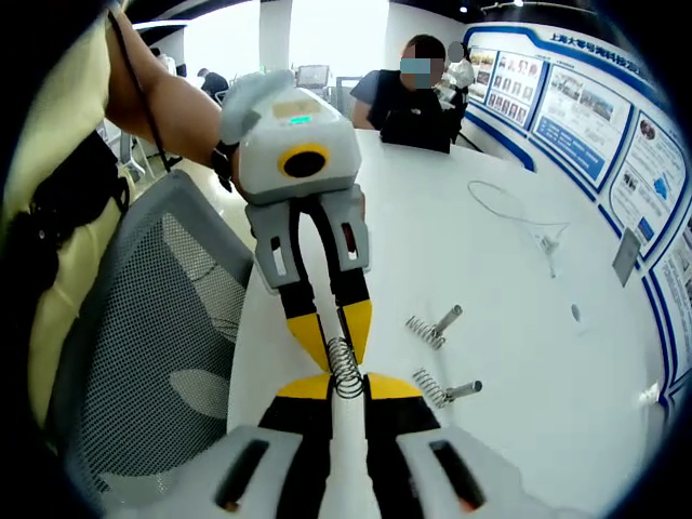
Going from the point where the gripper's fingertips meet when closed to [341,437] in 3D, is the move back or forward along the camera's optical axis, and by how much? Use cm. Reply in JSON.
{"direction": "forward", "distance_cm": 5.1}

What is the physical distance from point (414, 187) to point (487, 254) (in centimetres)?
20.9

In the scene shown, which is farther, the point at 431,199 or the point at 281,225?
the point at 431,199

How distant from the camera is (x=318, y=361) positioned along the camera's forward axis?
143 mm

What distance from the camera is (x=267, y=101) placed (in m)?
0.10

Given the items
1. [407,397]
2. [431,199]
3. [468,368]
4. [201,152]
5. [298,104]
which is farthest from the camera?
[431,199]

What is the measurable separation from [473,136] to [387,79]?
3.27 meters

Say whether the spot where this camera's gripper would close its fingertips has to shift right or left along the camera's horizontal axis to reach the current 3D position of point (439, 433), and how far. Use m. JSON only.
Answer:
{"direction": "right", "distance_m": 0.023}

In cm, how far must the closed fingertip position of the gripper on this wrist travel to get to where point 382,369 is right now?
11.3

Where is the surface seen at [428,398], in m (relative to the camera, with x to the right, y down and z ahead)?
(0.085, 0.143, 0.206)

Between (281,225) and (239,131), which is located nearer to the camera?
(239,131)

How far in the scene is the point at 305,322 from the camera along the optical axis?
14.5 cm

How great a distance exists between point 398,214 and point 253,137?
12.73 inches

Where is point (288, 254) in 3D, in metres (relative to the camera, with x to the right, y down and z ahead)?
(-0.041, -0.008, 0.147)

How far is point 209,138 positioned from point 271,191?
0.13 m

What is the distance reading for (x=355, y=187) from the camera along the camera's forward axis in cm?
16.2

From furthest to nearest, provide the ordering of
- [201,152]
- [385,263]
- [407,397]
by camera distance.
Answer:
[385,263]
[201,152]
[407,397]

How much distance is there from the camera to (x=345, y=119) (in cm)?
10.4

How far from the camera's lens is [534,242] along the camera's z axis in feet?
1.30

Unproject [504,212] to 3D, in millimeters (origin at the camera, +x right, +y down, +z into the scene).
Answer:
(376, -133, 452)

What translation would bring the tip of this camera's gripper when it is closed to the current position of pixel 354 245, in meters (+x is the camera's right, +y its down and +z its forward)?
(-0.001, -0.076, 0.033)

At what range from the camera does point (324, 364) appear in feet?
0.47

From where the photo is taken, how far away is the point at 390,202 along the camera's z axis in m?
0.41

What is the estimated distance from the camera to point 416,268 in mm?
316

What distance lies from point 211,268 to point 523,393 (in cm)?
44.5

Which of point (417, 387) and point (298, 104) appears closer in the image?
point (298, 104)

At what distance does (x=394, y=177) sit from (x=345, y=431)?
474 mm
